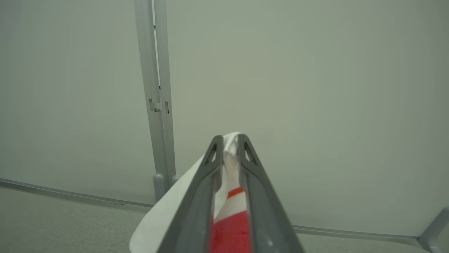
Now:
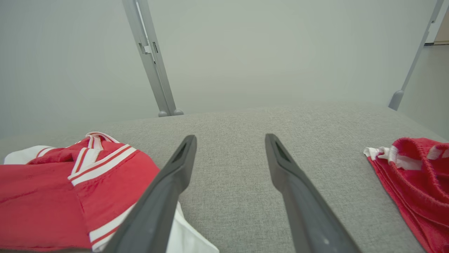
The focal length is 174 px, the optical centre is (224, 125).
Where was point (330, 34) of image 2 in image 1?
[380, 137]
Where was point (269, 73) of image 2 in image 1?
[296, 163]
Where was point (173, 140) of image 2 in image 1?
out of view
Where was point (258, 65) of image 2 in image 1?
[284, 151]
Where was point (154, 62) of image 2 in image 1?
[162, 122]
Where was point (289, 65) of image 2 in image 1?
[323, 160]
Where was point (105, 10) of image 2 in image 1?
[120, 56]
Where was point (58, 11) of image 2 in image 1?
[67, 44]
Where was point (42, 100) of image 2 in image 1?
[30, 128]
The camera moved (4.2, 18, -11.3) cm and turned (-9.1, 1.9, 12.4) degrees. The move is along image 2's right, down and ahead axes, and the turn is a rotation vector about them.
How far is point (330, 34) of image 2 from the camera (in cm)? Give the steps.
Same point in image 1: (380, 137)
Lens distortion: too large to triangulate
Estimated depth ≈ 58.7 cm
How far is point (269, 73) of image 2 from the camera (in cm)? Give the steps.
Same point in image 1: (296, 163)
Lens distortion: small
Corrected for the turn = (296, 163) rotated by (9.1, -1.9, -12.4) degrees = (292, 120)
Disparity in y = 120 - 73 = 47 px
Pixels from centre = 120 - 125 = -5 px
Depth = (focal length * move down - pixels from centre * move ahead) / disparity = (174 * 18 - (-5) * (-11.3)) / 47 = (3132 - 56.5) / 47 = 3075.5 / 47 = 65.4 cm
